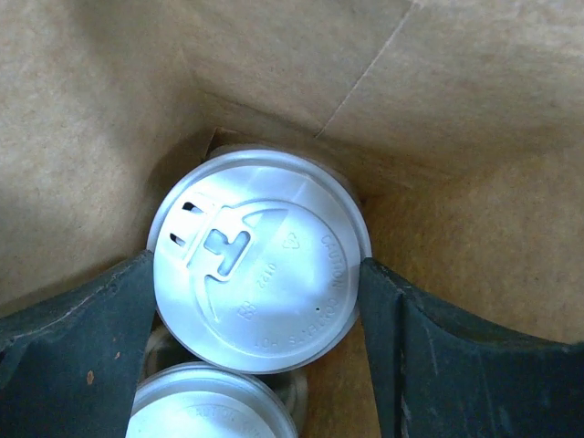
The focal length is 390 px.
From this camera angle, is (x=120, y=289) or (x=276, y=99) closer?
(x=120, y=289)

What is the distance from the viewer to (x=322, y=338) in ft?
0.47

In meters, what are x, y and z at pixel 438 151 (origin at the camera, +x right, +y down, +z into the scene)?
(0.051, -0.024, 0.140)

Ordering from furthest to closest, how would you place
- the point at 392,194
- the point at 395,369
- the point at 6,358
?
the point at 392,194 → the point at 395,369 → the point at 6,358

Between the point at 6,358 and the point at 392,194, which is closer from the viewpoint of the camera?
the point at 6,358

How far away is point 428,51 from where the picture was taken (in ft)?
0.29

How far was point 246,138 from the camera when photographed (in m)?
0.20

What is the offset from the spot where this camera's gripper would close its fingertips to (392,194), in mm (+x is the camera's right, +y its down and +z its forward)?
(64, -29, 51)

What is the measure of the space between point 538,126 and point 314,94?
64 mm

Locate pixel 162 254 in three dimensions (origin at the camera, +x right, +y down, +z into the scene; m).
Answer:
(-0.046, 0.012, 0.137)

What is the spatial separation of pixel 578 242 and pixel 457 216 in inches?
1.88

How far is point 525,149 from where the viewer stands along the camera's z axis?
0.387 feet

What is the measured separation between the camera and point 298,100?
0.446 ft

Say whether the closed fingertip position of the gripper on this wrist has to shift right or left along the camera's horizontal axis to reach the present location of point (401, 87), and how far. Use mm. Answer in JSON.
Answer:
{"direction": "right", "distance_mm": 43}

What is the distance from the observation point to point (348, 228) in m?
0.14

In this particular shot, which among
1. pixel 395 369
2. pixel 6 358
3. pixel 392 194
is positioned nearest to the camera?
pixel 6 358

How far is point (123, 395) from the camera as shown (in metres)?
0.11

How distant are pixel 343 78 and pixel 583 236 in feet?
0.25

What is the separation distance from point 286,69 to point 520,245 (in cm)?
8.8

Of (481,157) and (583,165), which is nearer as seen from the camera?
(583,165)

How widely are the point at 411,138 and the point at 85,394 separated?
123 millimetres

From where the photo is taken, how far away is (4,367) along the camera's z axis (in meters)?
0.06

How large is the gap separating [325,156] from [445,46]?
10.3cm

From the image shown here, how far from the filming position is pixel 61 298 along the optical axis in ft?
0.32

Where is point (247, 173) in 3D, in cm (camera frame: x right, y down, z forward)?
(-1.6, -1.6, 13.7)

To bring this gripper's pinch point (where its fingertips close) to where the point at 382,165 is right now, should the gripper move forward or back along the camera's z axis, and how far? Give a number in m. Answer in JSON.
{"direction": "forward", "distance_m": 0.023}

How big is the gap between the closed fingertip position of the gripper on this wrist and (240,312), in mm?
19
